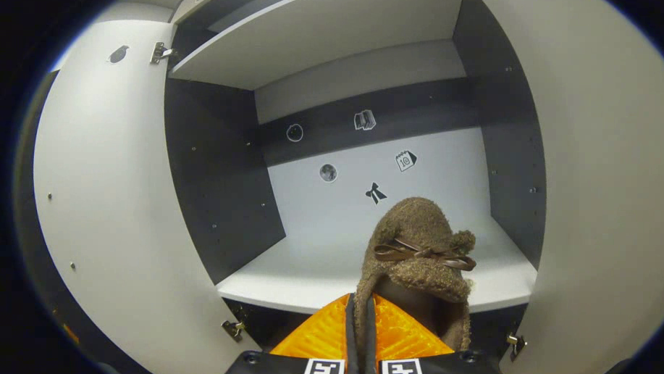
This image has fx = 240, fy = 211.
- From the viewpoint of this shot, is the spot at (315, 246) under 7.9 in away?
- no
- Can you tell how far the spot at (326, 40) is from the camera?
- around 14.1 in
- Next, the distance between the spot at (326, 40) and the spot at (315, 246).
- around 18.5 in
